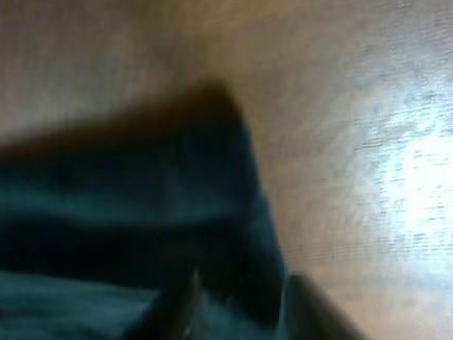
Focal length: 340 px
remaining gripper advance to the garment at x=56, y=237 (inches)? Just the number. 1
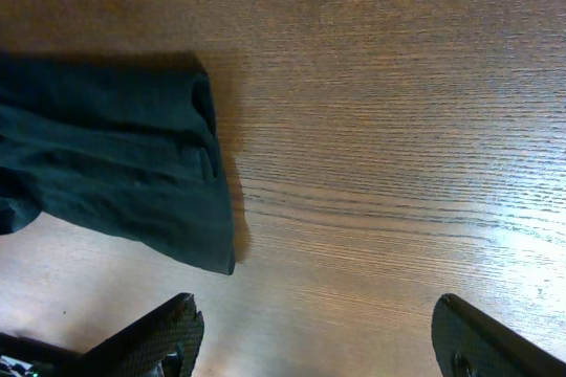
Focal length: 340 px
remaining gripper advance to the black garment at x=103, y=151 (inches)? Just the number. 5
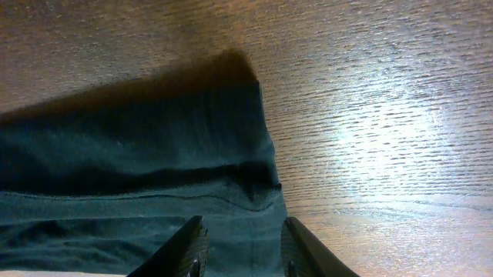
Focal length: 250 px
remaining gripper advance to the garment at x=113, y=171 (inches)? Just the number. 1
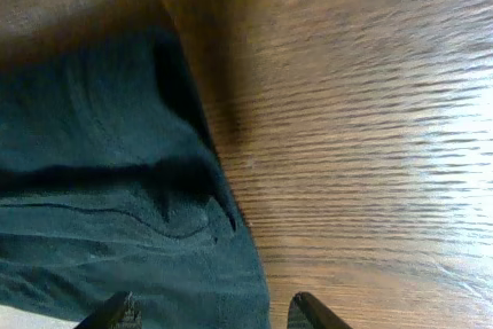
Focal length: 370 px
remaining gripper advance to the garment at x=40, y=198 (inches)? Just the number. 1
